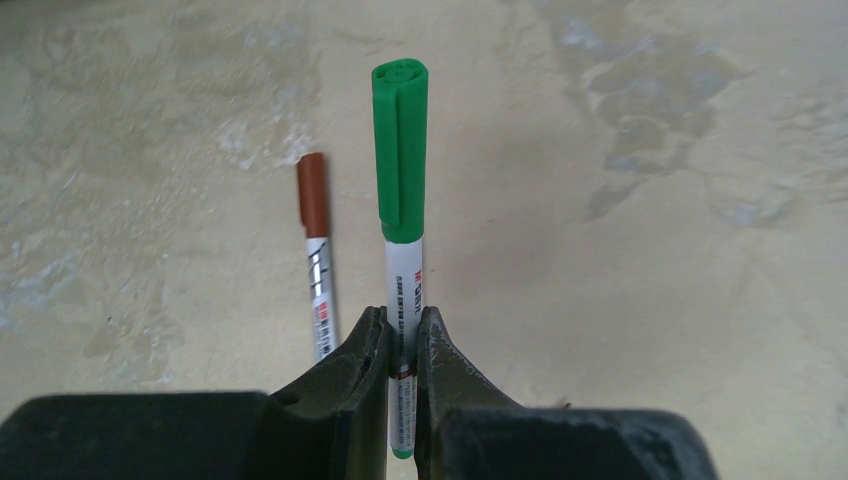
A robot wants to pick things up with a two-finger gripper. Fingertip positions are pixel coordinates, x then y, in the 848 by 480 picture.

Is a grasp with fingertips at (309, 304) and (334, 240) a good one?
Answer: No

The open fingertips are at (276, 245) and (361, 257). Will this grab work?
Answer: Yes

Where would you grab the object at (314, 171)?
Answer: [[287, 254], [350, 250]]

